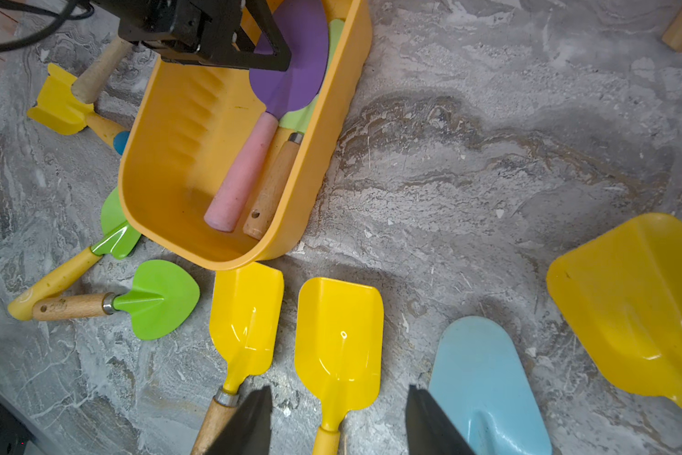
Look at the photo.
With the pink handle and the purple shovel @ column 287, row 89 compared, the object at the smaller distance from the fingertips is the pink handle.
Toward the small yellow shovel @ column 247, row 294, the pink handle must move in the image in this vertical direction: down.
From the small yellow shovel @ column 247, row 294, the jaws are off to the right as seen in the photo.
